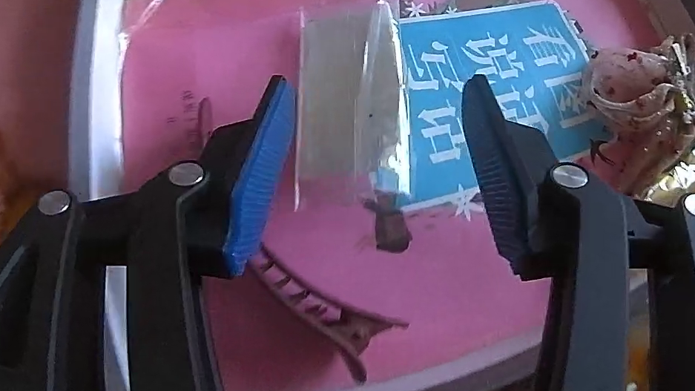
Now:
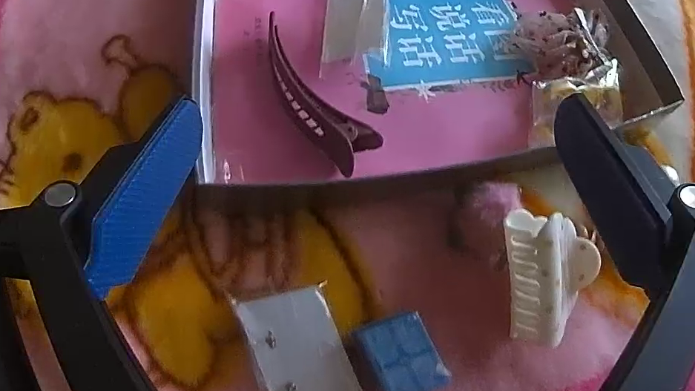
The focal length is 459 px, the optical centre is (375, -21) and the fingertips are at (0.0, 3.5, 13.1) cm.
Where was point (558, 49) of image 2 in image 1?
[655, 116]
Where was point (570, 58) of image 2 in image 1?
[668, 126]
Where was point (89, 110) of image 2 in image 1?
out of view
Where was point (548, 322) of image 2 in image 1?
out of view
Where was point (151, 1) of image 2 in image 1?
[29, 62]
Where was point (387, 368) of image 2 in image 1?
out of view
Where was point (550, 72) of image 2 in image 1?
[642, 148]
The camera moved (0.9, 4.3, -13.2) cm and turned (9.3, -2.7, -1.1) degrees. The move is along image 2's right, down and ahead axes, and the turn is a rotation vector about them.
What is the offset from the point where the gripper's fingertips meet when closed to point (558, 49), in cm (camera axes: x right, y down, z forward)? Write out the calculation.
In image 1: (655, 116)
Lens distortion: too large to triangulate
Depth by eye ≈ 28.4 cm
Right of the camera ≈ 12.2 cm
Down from the camera ≈ 4.6 cm
From the fingertips = (right, down, depth) − fingertips = (12.2, 4.6, 28.4) − (0.0, 3.5, 13.1) = (12.2, 1.1, 15.3) cm
Between the fingers? no
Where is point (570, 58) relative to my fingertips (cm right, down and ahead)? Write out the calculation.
In image 1: (668, 126)
Lens distortion: too large to triangulate
Depth by eye ≈ 28.4 cm
Right of the camera ≈ 13.1 cm
Down from the camera ≈ 5.3 cm
From the fingertips = (right, down, depth) − fingertips = (13.1, 5.3, 28.4) − (0.0, 3.5, 13.1) = (13.1, 1.8, 15.3) cm
Between the fingers? no
